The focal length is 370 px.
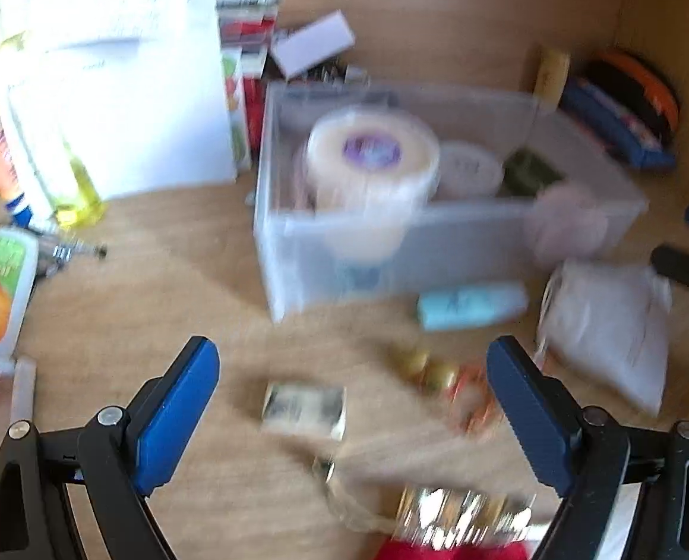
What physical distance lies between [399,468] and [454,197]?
0.614 feet

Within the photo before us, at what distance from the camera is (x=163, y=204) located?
0.893 ft

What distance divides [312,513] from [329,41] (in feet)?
1.113

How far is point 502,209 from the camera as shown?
170mm

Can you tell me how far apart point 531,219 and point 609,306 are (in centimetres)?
6.9

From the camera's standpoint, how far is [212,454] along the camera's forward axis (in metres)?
0.160

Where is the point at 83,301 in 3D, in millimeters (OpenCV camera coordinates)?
(-182, 20, 208)

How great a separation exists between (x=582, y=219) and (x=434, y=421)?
14.6cm

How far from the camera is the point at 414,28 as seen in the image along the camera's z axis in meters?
0.332

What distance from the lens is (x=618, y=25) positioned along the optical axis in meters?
0.325

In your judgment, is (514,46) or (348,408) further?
(514,46)

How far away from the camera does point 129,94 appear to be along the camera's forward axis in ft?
0.691

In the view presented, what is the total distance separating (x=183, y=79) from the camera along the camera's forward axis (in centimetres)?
21.3

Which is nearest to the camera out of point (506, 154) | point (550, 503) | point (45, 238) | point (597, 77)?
point (550, 503)

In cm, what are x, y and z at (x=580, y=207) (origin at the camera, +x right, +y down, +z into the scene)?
(13.6, -3.9, 17.6)

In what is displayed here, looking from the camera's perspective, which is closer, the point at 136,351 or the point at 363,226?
the point at 363,226

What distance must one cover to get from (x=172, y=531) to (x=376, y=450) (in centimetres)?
11.1

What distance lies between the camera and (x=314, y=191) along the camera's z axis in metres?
0.164

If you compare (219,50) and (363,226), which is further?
(219,50)

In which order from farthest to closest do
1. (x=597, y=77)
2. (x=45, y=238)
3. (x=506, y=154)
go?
1. (x=597, y=77)
2. (x=506, y=154)
3. (x=45, y=238)

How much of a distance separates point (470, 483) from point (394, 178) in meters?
0.154

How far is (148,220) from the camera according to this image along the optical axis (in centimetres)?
25.9

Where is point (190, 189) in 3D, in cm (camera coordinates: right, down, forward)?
(-13.2, -7.5, 28.5)
